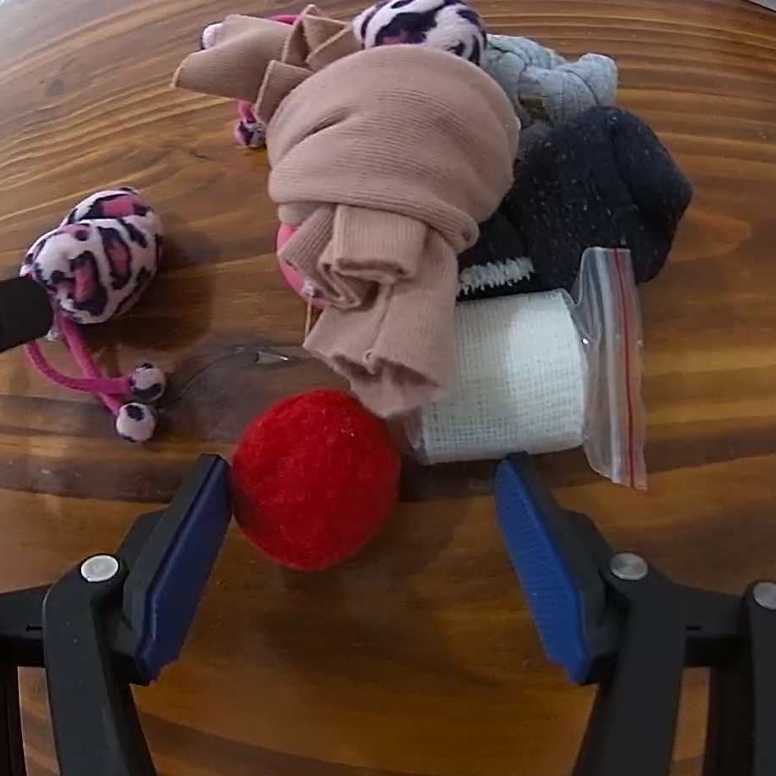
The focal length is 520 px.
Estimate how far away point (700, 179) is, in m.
0.159
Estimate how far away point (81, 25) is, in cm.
33.9
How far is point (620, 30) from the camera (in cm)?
20.5
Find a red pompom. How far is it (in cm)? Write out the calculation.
Position in the image: (313, 465)
Edges: (247, 426), (376, 530)
Size in pixels = √((376 − 247)² + (530 − 426)²) = 166 px
Real size ≈ 3.7 cm
Distance = focal length × real size / size in pixels = 520 × 3.7 / 166 = 11.6 cm
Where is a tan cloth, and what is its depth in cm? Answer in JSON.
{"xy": [389, 146], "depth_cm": 9.5}
